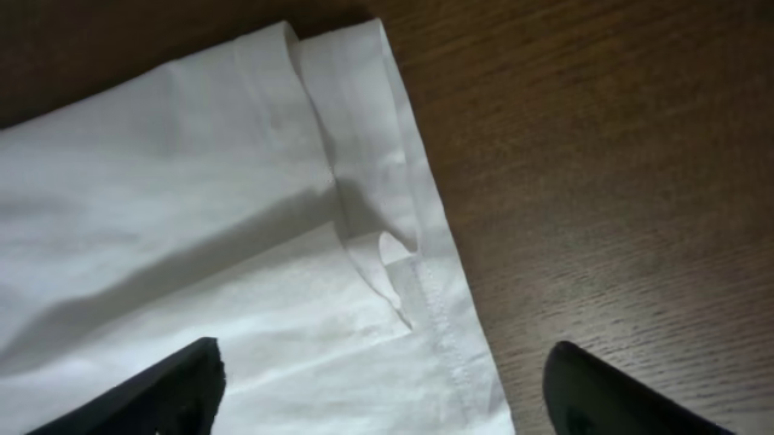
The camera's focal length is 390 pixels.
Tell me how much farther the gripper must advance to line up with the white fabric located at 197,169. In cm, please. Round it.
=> 8 cm
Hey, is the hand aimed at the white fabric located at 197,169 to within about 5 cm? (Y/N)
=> N
